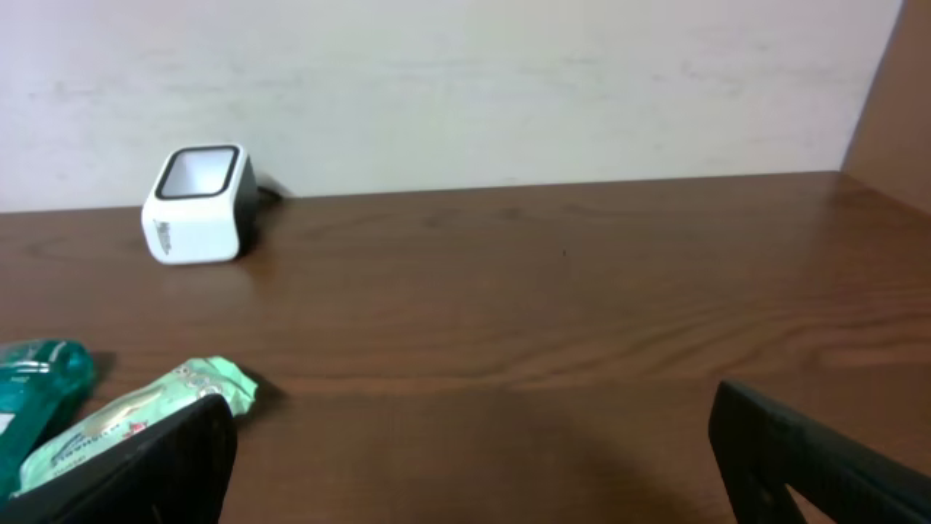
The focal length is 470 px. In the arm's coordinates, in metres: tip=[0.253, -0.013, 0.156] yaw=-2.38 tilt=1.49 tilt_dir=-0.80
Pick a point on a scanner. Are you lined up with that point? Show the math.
Scanner: pixel (197, 203)
Going straight down, the gripper lands: below the image
Offset right in the image ≈ -0.253 m
Offset up in the image ≈ 0.338 m
Image right, in the arm's axes = (cos(yaw), sin(yaw)) = (cos(-2.38), sin(-2.38)) = (-0.724, -0.690)
Image up, in the arm's axes = (-sin(yaw), cos(yaw)) = (0.690, -0.724)
Move = offset right × image right + offset up × image up = -0.253 × (-0.724, -0.690) + 0.338 × (0.690, -0.724) = (0.416, -0.070) m
New position = tip + move = (0.253, -0.013) + (0.416, -0.070) = (0.669, -0.083) m
Distance to move = √(0.416² + (-0.070)²) = 0.422 m
Lined up (within 0.02 m)? 0.422 ≥ 0.02, so no
